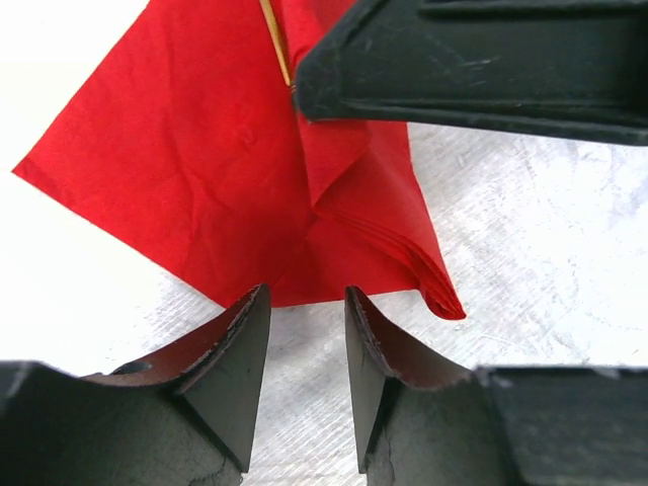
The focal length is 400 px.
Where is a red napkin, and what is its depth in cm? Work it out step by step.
Position in the image: (180, 149)
Edge pixels: (103, 60), (389, 291)
Apparent size = sqrt((389 - 103)^2 + (291 - 60)^2) = 368 px
True size ≈ 15.9 cm
Depth = focal length * true size / apparent size = 400 * 15.9 / 368 = 17.3 cm
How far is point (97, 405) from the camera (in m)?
0.041
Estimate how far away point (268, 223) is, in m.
0.179
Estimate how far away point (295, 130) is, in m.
0.178
